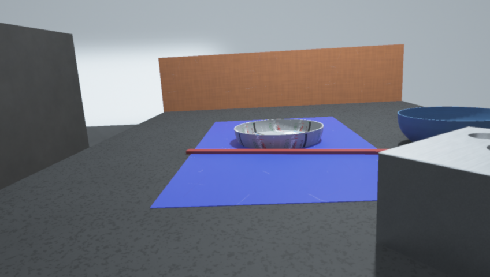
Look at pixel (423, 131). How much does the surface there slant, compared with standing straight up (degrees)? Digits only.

14

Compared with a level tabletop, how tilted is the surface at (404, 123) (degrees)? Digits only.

83

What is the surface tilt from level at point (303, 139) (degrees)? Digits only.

75

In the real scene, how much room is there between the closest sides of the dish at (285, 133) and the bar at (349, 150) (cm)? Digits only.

0.8

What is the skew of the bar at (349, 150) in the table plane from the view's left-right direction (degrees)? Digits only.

12

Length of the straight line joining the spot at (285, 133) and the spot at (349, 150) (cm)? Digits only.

13.8

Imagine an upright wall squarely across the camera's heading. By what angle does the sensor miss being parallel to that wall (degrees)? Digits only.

12

